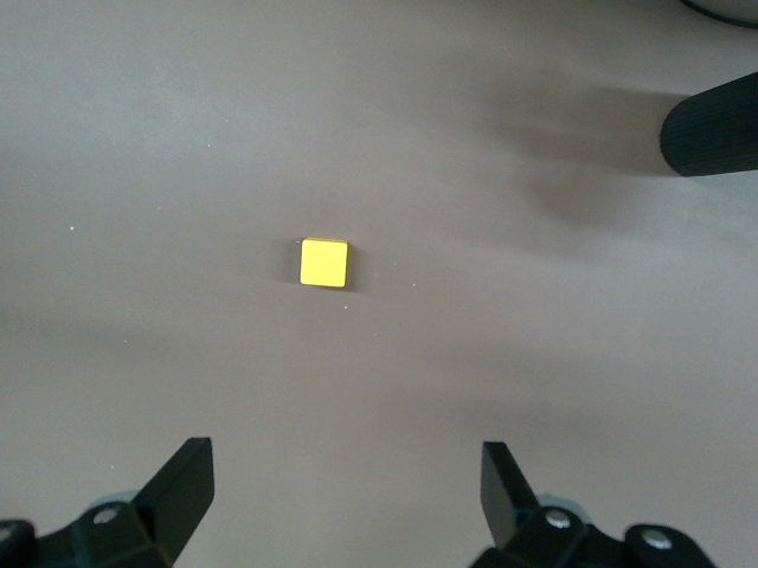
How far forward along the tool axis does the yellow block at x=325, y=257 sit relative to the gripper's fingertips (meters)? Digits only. 0.353
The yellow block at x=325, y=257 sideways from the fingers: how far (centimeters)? left by 4.9
